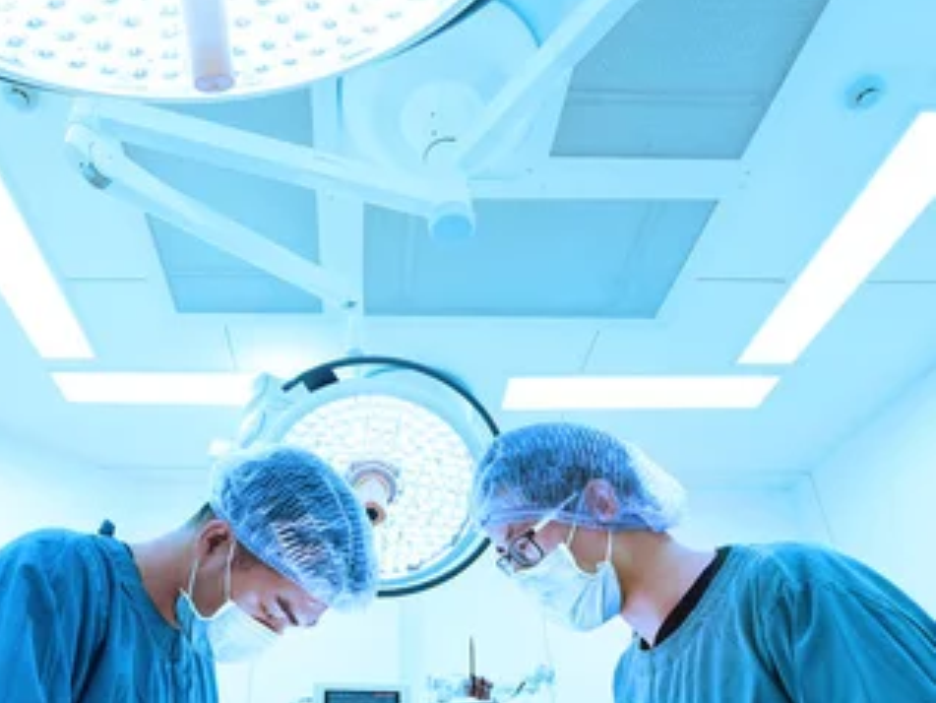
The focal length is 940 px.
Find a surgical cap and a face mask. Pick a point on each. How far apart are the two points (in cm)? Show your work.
Surgical cap: at (565, 477), depth ≈ 115.8 cm
Face mask: at (228, 624), depth ≈ 118.1 cm
Difference across the image ≈ 45.9 cm
Depth difference = 118.1 - 115.8 = 2.3 cm
Distance = √(difference across the image² + depth difference²) = √(45.9² + 2.3²) = 46.0 cm
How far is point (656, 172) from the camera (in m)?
1.456
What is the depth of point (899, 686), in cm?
82.7
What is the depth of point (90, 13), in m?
0.563
